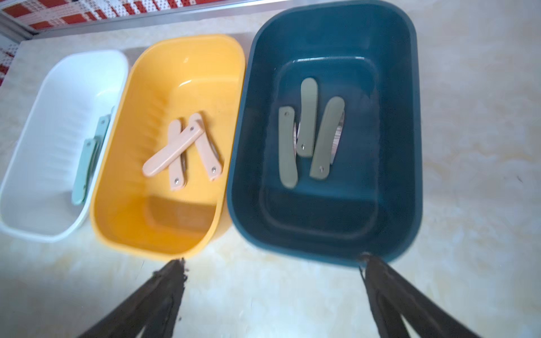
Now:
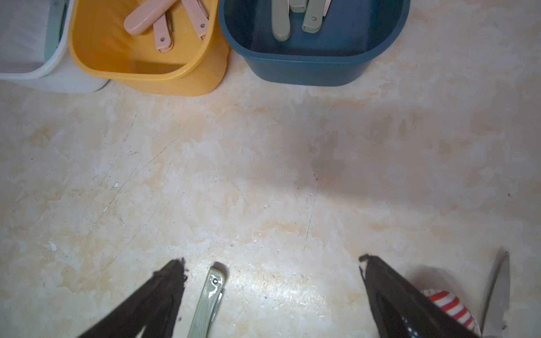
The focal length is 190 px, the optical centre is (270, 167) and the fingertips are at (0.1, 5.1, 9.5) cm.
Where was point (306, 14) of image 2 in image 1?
[313, 163]
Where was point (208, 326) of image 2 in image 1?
out of view
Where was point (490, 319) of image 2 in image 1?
out of view
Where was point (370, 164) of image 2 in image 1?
out of view
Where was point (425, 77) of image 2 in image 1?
[448, 234]
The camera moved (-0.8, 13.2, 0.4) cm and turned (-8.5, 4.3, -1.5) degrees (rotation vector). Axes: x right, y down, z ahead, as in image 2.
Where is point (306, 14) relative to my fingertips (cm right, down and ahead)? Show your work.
In image 1: (313, 163)
Lens distortion: small, but non-square pixels can throw off triangulation
Depth by eye: about 22.6 cm
Right of the camera: about 4.3 cm
Down from the camera: about -16.9 cm
From the fingertips = (right, down, depth) - fingertips = (4.3, -16.9, 22.6) - (0.1, 5.1, 9.5) = (4.2, -22.0, 13.1) cm
Between the fingers? no
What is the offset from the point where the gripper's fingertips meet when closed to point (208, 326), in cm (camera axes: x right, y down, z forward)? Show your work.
In image 1: out of view, so can't triangulate
Depth by eye: about 20.7 cm
Right of the camera: about -6.8 cm
Down from the camera: about 16.3 cm
From the fingertips = (right, down, depth) - fingertips = (-6.8, 16.3, 20.7) - (0.1, 5.1, 9.5) = (-6.9, 11.2, 11.2) cm
Between the fingers? no
